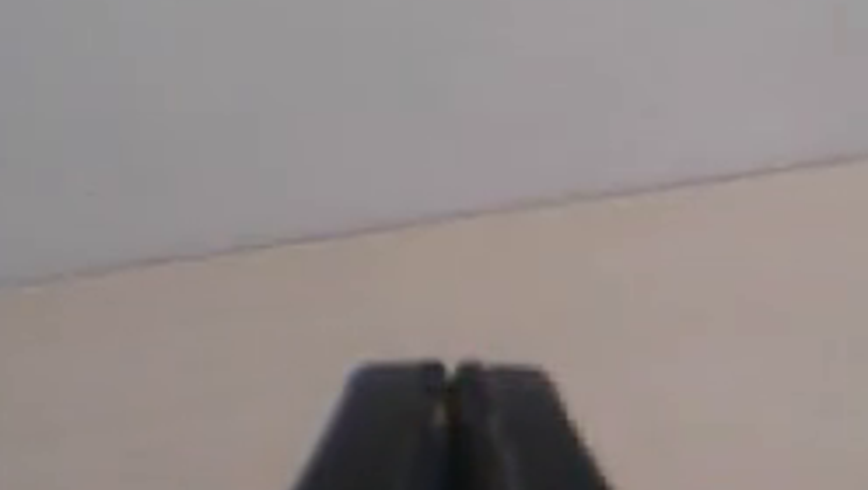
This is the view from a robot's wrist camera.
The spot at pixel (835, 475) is 0 mm above the table.
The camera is 469 mm above the table.
